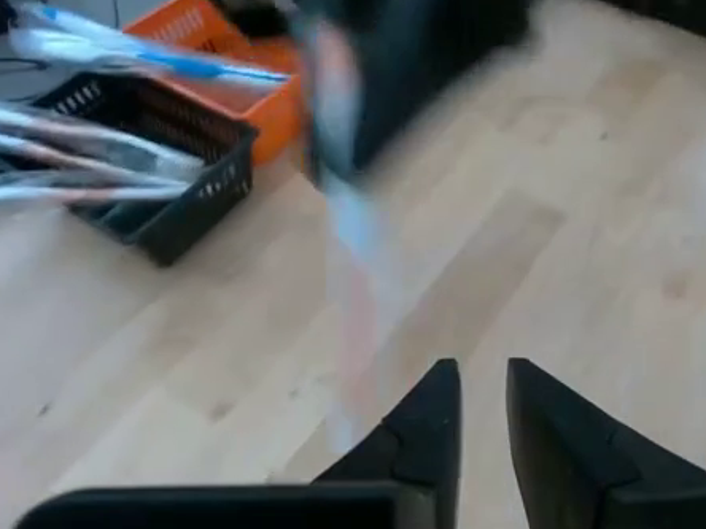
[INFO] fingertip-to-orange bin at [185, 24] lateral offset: Left: 0.217 m.
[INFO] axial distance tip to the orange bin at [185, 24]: 0.376 m.
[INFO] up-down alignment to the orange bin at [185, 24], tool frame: Up: 0.115 m.
